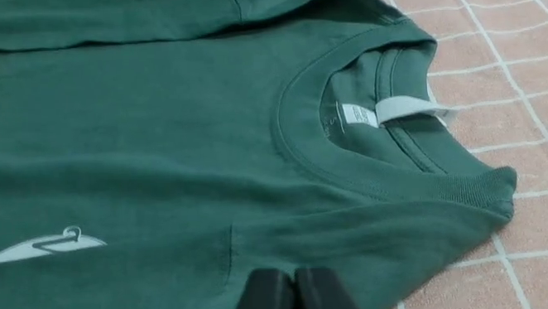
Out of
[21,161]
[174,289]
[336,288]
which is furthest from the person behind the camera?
[21,161]

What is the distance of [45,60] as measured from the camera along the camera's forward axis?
20.14 inches

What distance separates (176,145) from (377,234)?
133 mm

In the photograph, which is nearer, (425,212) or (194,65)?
(425,212)

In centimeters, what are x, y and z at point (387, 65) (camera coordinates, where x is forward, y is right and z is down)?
(47.4, 7.2, -5.7)

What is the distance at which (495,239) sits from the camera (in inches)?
13.54

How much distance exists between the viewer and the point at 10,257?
0.36 meters

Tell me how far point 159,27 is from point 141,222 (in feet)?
0.67

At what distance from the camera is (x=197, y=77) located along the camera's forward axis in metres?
0.48

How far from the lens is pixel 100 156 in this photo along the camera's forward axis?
1.357 feet

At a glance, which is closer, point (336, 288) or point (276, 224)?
point (336, 288)

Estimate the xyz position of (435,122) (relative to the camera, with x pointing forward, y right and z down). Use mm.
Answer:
(421, 91, -18)

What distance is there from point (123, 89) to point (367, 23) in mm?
174

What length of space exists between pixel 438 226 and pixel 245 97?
0.520ft

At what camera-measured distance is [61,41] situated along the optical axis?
0.53 metres

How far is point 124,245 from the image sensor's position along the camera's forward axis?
0.36 m

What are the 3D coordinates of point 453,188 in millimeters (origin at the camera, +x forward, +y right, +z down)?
(373, 89, 17)

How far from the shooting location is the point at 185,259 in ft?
1.14

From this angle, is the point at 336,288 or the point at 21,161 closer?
the point at 336,288

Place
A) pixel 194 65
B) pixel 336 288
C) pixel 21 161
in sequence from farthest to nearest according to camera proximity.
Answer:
pixel 194 65 → pixel 21 161 → pixel 336 288

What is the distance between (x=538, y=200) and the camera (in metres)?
0.36

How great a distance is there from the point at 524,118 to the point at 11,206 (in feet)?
0.92

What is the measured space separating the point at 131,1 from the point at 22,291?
0.27 metres
